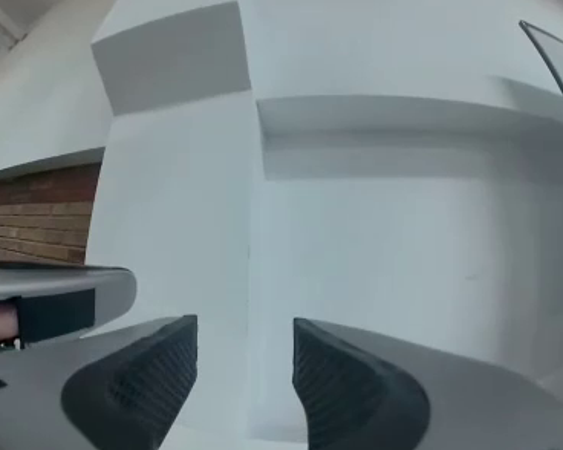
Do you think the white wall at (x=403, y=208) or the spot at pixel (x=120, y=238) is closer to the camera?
the spot at pixel (x=120, y=238)
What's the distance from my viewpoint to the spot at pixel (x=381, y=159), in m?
I'd estimate 0.63 m.
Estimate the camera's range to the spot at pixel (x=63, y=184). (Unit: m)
Close to 0.68 m.
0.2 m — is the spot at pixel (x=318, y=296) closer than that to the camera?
no
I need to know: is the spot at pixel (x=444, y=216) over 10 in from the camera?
yes
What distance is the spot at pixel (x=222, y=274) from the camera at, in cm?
Roughly 41 cm.
